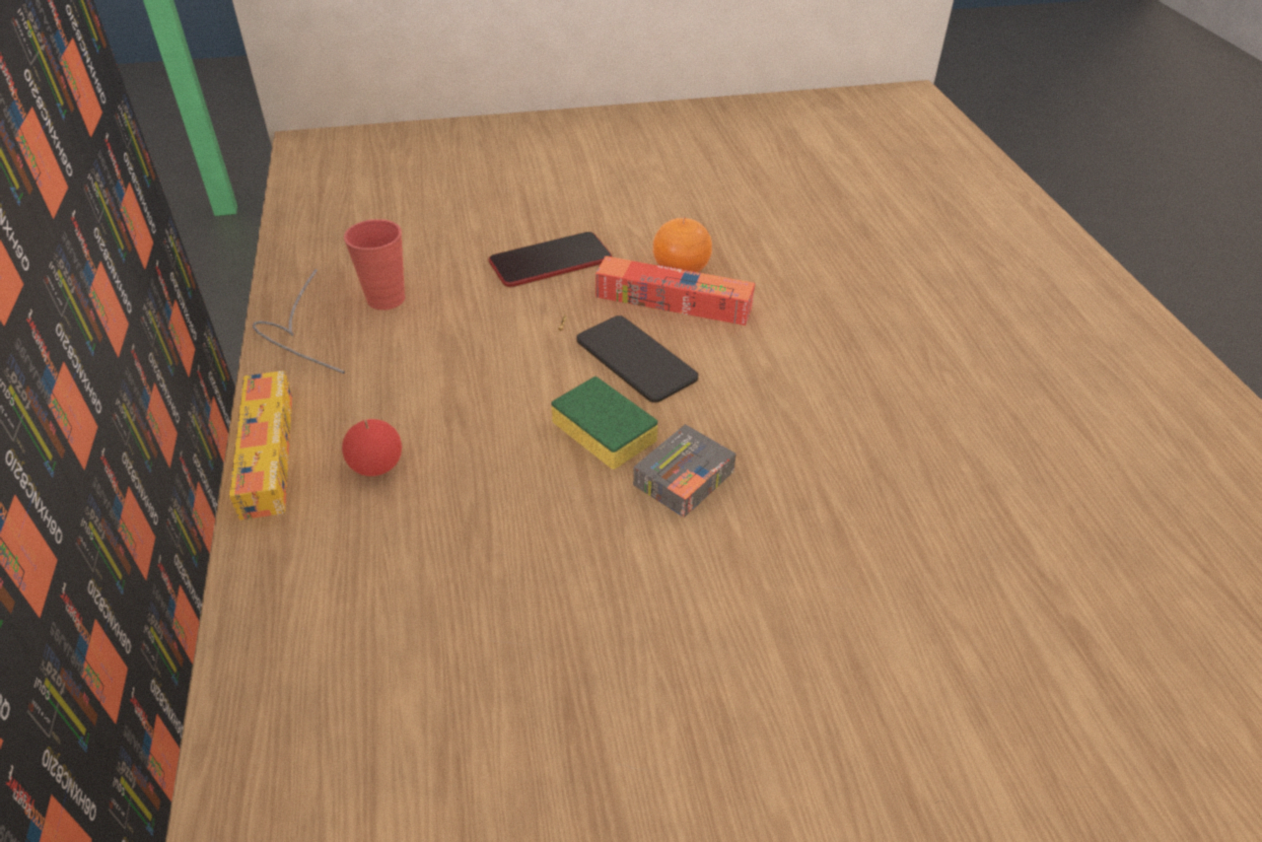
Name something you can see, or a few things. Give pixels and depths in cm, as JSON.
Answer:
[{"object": "sponge", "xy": [604, 422], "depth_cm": 100.0}]

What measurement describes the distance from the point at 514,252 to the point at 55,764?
79.4 cm

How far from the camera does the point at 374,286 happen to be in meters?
1.164

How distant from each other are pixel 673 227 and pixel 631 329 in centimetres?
16.0

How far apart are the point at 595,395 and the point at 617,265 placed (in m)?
0.246

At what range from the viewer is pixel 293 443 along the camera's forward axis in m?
1.017

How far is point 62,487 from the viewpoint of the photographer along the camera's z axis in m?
1.077

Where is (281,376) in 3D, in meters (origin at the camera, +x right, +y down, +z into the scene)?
(-0.388, -0.050, 1.041)

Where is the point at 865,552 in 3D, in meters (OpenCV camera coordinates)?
(0.229, 0.129, 0.915)

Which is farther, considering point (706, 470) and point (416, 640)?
point (706, 470)

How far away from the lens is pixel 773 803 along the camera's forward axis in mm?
732

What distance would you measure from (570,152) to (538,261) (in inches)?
12.94

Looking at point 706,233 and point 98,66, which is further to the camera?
point 98,66

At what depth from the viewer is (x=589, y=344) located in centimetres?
113.4

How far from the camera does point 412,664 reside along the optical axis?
81.9cm

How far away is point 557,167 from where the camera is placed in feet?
4.830

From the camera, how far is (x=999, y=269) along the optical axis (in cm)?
127.7

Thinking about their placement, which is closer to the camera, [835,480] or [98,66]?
[835,480]
